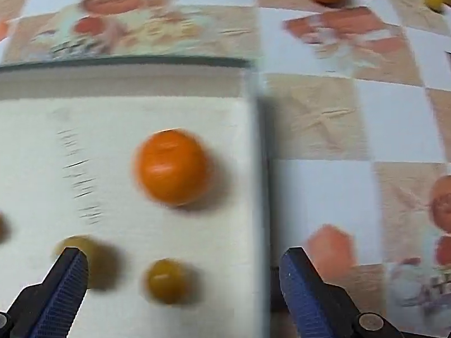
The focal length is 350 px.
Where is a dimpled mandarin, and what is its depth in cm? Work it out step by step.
Pixel: (172, 167)
Opposite edges: (151, 137), (195, 199)
Span in the image = √((195 - 151)² + (199 - 137)²) = 76 px
Real span ≈ 3.7 cm
Depth = focal length × real span / span in the image = 350 × 3.7 / 76 = 17.0 cm
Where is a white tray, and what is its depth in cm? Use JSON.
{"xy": [1, 137], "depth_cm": 20.6}
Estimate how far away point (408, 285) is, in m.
0.16
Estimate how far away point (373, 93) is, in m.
0.21
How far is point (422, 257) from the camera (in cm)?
16.9
